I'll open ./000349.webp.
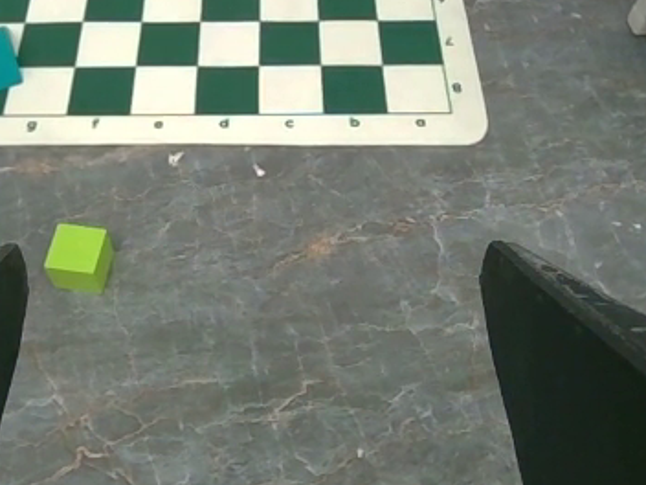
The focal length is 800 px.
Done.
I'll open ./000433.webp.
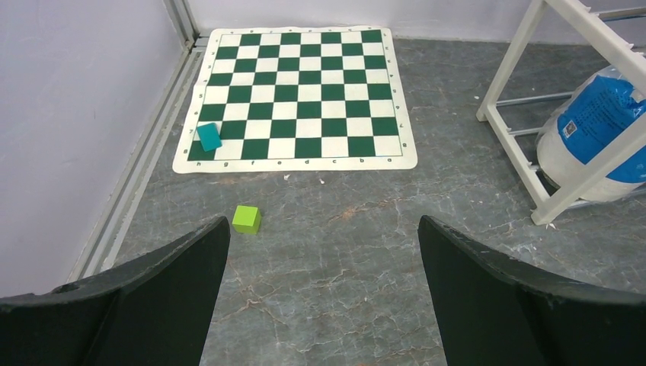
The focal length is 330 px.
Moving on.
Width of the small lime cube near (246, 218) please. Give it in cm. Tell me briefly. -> Roughly 3.2 centimetres.
